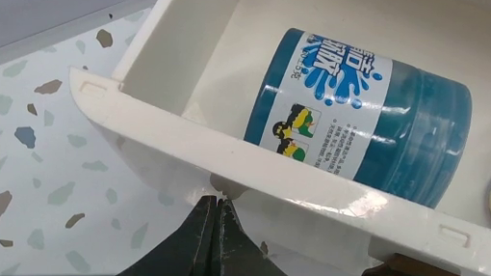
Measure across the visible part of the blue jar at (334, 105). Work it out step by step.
Actual size: about 8.3 cm
Edges: (264, 80), (462, 151)
Size in the image = sqrt((462 - 264)^2 + (151 - 80)^2) = 210 px
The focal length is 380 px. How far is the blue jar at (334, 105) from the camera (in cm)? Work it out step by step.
Depth = focal length * actual size / size in the image = 380 * 8.3 / 210 = 15.0 cm
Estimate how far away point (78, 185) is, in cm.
26.4
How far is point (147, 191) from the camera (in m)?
0.264
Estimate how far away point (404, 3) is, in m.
0.232
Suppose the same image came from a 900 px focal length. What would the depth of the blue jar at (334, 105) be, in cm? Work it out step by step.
Depth = focal length * actual size / size in the image = 900 * 8.3 / 210 = 35.6 cm
